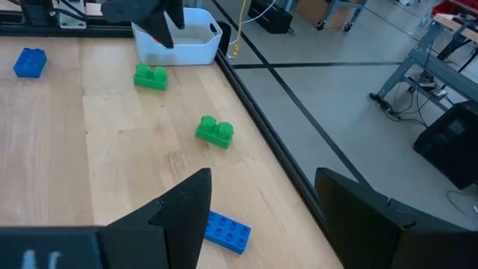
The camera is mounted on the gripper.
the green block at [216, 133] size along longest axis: 6 cm.
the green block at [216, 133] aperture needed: 4 cm.
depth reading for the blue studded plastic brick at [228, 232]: 32 cm.
